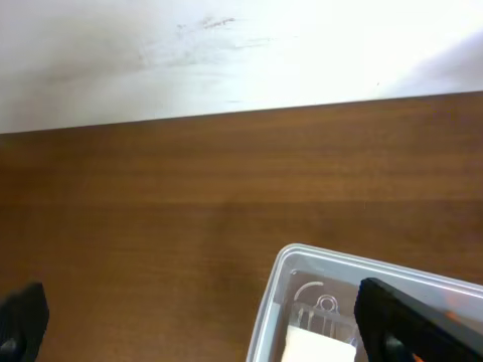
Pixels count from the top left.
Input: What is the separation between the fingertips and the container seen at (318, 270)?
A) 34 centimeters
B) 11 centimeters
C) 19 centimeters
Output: A) 34 centimeters
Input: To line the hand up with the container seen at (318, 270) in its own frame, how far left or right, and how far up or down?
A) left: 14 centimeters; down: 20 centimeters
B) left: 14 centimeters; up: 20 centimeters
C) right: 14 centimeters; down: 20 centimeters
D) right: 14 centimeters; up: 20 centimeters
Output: C) right: 14 centimeters; down: 20 centimeters
